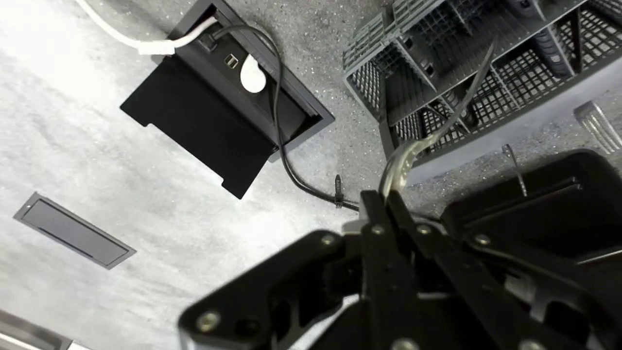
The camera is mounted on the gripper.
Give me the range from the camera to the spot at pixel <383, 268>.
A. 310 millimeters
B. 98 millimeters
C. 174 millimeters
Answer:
B
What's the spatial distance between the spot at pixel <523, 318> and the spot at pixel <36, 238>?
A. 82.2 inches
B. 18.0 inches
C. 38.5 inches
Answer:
C
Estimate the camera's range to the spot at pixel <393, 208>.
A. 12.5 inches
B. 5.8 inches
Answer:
B
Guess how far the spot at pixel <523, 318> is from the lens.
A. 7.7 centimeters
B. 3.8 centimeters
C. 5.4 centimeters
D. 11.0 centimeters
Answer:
A
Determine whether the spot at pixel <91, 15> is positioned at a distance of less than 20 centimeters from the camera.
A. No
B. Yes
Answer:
A
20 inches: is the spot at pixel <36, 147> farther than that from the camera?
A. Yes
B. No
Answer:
A
